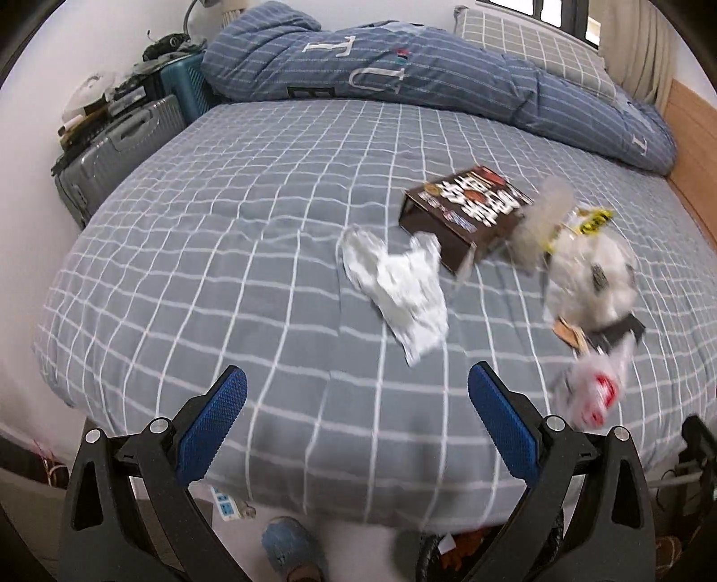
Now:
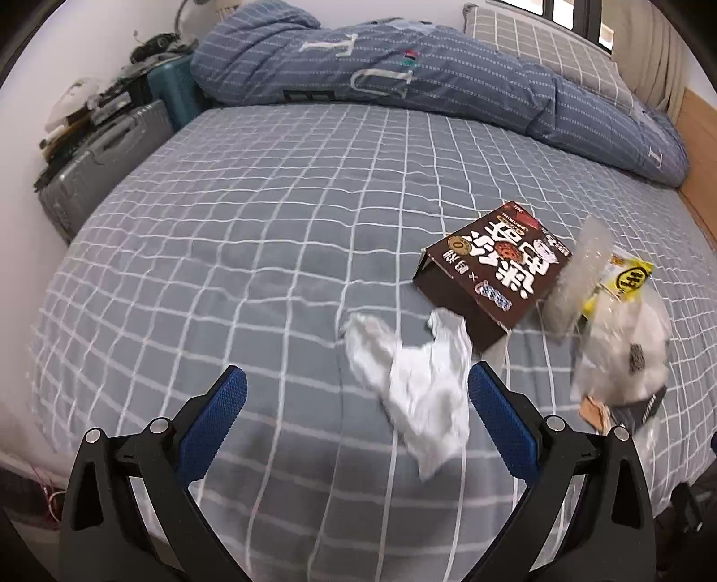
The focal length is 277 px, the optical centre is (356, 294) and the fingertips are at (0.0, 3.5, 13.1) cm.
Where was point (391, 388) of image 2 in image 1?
[378, 279]
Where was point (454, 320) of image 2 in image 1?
[428, 238]
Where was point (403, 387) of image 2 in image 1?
[388, 276]
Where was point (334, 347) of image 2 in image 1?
[335, 268]
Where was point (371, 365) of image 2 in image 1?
[363, 273]
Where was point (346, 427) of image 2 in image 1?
[343, 322]
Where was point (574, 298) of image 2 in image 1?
[536, 233]
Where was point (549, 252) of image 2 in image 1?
[512, 199]
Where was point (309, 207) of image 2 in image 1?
[314, 176]
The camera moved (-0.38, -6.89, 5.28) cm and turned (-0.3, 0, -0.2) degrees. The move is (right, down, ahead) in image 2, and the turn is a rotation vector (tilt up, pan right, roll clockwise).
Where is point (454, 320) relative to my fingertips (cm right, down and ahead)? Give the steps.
In image 1: (428, 238)
Lens distortion: small
Corrected for the turn = (428, 238) rotated by (0.3, 0, 0.2) degrees = (428, 237)
Parallax in y = 237 - 320 = -83 px
Pixels from centre = 237 - 294 = -57 px
Depth = (focal length · move down - pixels from centre · move ahead) / parallax = (277 · (-6.89) - (-57) · 5.28) / (-83) = (-1908.53 - (-300.96)) / (-83) = -1607.57 / (-83) = 19.4 cm
Right of the camera ≈ 7.3 cm
Down from the camera ≈ 1.9 cm
From the fingertips = (right, down, depth) - fingertips = (7.3, 1.9, 19.4) - (0.0, 3.5, 13.1) = (7.3, -1.6, 6.3) cm
Between the fingers? no
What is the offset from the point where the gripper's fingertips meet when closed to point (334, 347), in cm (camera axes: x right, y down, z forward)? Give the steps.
In image 1: (335, 268)
Lens distortion: small
Corrected for the turn = (335, 268) rotated by (0.3, 0, 0.2) degrees = (335, 266)
Parallax in y = 266 - 347 = -81 px
Pixels from centre = 266 - 294 = -28 px
Depth = (focal length · move down - pixels from centre · move ahead) / parallax = (277 · (-6.89) - (-28) · 5.28) / (-81) = (-1908.53 - (-147.84)) / (-81) = -1760.69 / (-81) = 21.7 cm
Right of the camera = (x - centre x) · depth / focal length = (334 - 356) · 21.7 / 277 = -1.7 cm
Down from the camera = (y - centre y) · depth / focal length = (347 - 294) · 21.7 / 277 = 4.2 cm
From the fingertips = (right, down, depth) - fingertips = (-1.7, 4.2, 21.7) - (0.0, 3.5, 13.1) = (-1.7, 0.7, 8.6) cm
Between the fingers? no
